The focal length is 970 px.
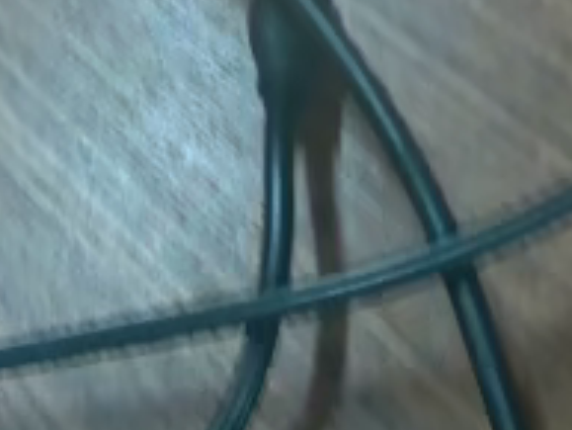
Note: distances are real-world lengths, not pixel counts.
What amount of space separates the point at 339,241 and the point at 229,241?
1.4 cm

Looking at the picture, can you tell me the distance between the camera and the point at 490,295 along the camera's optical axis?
0.12 meters

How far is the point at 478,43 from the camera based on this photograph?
0.421 feet

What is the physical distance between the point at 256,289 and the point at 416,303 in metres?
0.02

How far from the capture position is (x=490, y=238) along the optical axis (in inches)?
4.47

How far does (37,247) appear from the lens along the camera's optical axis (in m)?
0.13

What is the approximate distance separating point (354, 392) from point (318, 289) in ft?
0.04

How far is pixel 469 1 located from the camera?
0.13 meters

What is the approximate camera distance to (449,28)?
0.426ft

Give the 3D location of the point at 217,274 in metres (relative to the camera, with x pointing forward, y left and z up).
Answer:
(0.123, 0.009, -0.007)

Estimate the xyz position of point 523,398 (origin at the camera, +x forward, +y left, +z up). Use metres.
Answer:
(0.112, -0.027, -0.021)

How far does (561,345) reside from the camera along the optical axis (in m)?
0.11

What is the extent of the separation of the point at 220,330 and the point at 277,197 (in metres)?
0.02

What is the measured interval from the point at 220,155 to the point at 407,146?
25mm

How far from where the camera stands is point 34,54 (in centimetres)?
14.0

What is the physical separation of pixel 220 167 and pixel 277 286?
1.9 cm

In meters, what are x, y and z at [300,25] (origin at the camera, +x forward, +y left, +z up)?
(0.134, -0.002, 0.027)

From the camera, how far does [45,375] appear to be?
12.2 centimetres
